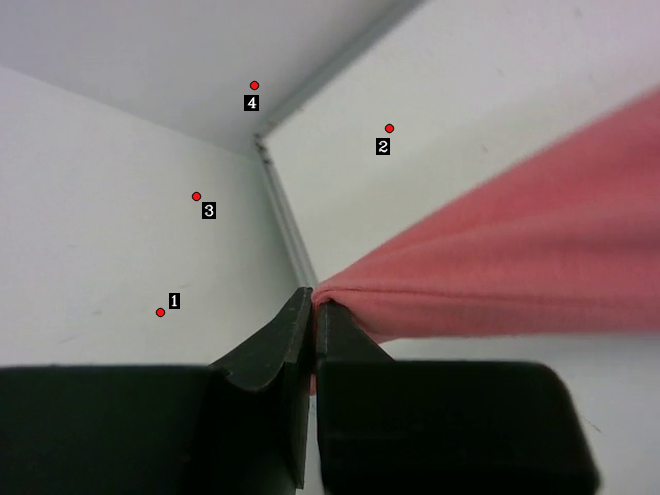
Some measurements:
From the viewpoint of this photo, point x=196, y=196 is 0.685 meters away.
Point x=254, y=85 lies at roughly 0.690 meters from the camera.
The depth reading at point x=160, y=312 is 0.530 meters.
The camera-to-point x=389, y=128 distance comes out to 0.577 meters.
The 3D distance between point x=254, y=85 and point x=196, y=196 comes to 0.216 meters.
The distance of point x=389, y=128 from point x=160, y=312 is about 0.405 meters.
